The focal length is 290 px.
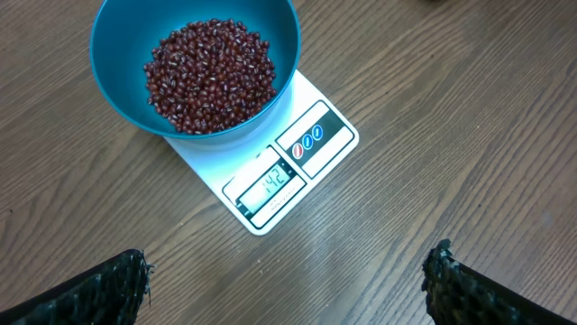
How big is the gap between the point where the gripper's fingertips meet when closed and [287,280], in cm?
21.5

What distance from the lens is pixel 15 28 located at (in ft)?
1.132

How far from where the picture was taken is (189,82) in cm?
27.5

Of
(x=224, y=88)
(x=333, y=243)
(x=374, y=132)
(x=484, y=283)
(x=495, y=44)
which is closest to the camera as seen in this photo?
(x=484, y=283)

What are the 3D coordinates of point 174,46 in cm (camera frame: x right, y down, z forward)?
(-11.3, -11.4, 28.5)

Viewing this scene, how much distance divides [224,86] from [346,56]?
0.158m

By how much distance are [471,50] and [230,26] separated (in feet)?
0.948

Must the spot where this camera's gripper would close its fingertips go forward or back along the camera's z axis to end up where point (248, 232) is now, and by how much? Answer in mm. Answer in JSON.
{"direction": "forward", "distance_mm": 207}

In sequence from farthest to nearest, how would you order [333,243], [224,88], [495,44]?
[495,44]
[333,243]
[224,88]

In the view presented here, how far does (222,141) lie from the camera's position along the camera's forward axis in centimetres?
27.0

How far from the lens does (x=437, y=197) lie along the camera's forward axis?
316 millimetres

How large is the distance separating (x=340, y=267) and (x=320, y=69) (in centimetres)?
22.2

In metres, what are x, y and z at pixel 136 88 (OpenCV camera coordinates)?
(-0.142, -0.070, 0.271)

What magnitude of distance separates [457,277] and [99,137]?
0.355 meters

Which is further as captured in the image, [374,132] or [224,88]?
[374,132]

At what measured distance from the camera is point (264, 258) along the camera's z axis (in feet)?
0.975

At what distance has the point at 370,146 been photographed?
1.068 feet

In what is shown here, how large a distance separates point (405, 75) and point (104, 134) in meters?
0.350

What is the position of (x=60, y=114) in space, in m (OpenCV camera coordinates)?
(-0.255, -0.055, 0.324)

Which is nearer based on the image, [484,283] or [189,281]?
[484,283]

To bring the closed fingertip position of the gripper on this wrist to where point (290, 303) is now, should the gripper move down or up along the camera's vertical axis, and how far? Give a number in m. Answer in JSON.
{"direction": "down", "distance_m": 0.105}

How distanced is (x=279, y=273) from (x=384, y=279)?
0.349 ft

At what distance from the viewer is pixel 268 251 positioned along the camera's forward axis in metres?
0.299

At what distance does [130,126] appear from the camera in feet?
1.059

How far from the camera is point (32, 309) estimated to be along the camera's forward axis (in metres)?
0.058

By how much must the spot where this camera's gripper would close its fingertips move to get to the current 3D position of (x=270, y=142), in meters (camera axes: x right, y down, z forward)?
(-0.019, -0.056, 0.206)

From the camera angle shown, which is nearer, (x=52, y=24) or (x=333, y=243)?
(x=333, y=243)
